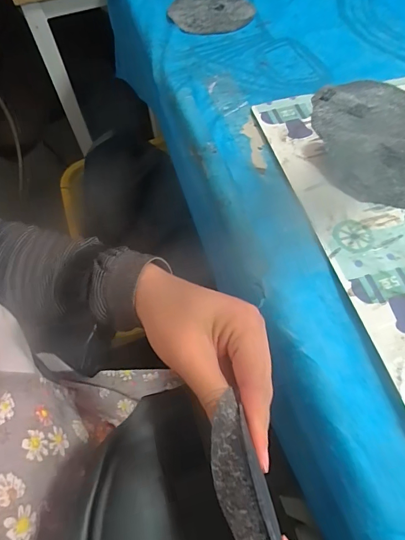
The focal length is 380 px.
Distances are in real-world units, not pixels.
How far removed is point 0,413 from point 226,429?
133 mm

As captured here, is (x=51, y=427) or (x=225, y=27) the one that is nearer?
(x=51, y=427)

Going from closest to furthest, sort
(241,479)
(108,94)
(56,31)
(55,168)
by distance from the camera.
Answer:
(241,479)
(56,31)
(108,94)
(55,168)

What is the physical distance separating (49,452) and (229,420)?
120 millimetres

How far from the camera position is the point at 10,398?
9.52 inches

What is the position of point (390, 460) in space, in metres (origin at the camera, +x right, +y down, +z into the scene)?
(0.139, 0.139, 0.303)

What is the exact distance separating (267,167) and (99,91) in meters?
0.659

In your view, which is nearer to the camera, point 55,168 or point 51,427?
point 51,427

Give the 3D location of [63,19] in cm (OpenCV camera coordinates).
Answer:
(-31.1, -56.1, 78.1)

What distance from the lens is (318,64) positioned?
1.792 ft

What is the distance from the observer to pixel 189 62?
56.7 cm

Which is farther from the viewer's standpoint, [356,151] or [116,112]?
[116,112]

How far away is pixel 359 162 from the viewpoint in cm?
42.6

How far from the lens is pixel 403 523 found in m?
0.284

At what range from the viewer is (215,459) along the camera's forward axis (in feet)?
0.728

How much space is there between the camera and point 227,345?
9.87 inches

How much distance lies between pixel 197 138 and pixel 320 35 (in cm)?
31.0

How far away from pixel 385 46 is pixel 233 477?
0.637 metres

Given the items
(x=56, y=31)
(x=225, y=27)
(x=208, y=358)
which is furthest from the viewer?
(x=56, y=31)

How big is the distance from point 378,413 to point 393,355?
0.049 m

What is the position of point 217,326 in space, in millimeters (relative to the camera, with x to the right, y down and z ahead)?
(10, 35, 251)

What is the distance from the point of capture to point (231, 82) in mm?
540

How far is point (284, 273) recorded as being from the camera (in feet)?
1.240
